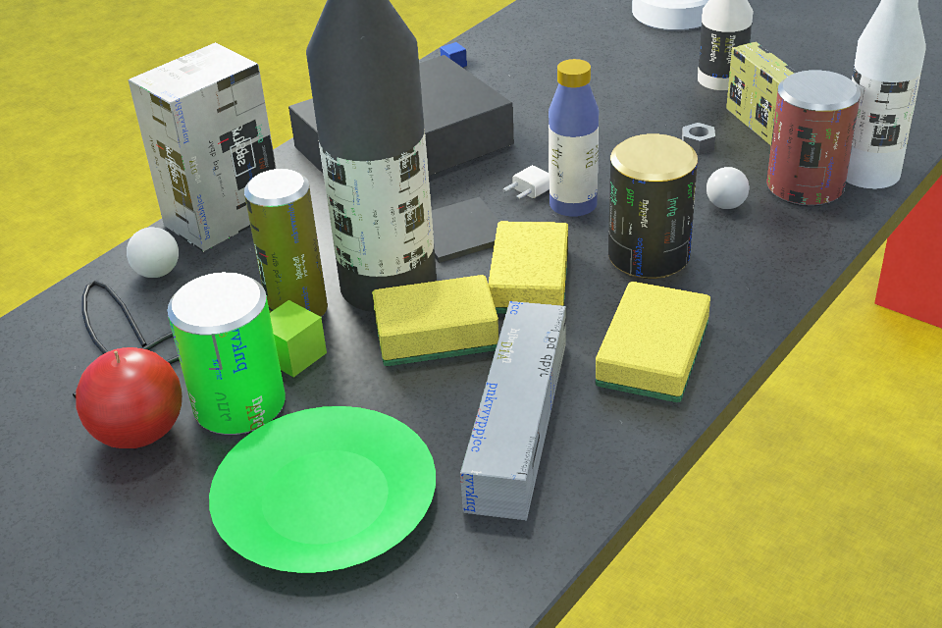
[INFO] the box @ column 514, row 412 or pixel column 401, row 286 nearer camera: the box @ column 514, row 412
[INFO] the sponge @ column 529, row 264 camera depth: 107.1 centimetres
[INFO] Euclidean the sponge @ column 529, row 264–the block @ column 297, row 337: 21.4 centimetres
